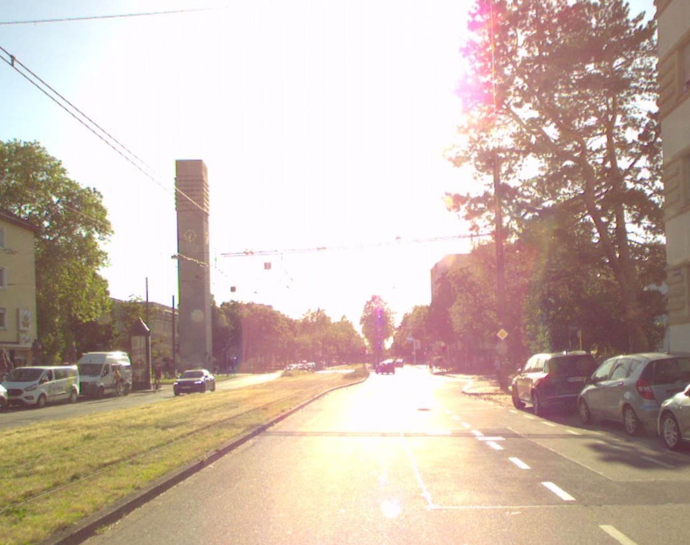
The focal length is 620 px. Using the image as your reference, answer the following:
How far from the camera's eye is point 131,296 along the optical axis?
79.3m

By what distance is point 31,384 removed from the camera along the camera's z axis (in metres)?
30.5

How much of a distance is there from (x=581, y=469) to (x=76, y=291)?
54.4 m

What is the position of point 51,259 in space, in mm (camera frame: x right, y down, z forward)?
(-24945, -783, 55434)

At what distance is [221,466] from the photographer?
8.95 meters

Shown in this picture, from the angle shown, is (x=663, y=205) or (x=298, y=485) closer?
(x=298, y=485)

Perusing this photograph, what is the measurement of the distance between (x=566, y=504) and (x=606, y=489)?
920 mm

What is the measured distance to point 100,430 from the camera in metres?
13.3

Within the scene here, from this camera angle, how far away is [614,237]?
30365mm

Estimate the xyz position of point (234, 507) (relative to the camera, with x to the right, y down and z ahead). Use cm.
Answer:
(-116, 246, 642)

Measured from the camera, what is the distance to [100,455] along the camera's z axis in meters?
9.29

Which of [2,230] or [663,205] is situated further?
[2,230]

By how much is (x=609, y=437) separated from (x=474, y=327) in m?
42.9

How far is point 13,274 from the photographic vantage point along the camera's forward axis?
1873 inches

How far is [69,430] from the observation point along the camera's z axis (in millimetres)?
13867

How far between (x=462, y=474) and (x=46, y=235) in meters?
56.2

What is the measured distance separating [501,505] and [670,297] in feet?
49.7

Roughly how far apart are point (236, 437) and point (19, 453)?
359 centimetres

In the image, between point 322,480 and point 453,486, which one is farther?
point 322,480

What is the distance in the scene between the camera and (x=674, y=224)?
18476 mm

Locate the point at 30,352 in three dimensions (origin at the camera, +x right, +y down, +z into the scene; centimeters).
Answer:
(-2388, 622, 4862)

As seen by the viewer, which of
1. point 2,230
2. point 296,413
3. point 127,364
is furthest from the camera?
point 2,230

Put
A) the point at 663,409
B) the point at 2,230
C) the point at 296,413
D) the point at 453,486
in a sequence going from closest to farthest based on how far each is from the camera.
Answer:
the point at 453,486 → the point at 663,409 → the point at 296,413 → the point at 2,230
